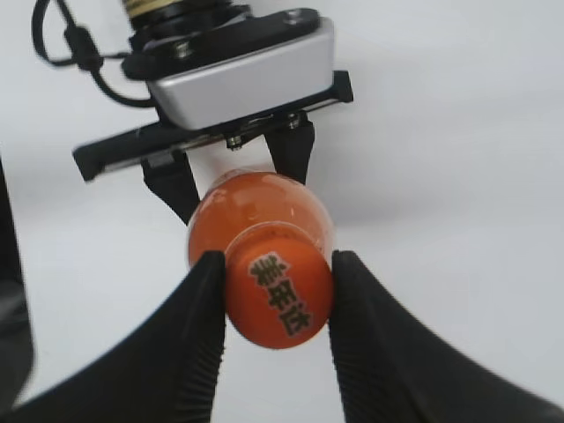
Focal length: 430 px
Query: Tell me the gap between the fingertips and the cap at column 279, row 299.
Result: My estimate: 0.013 meters.
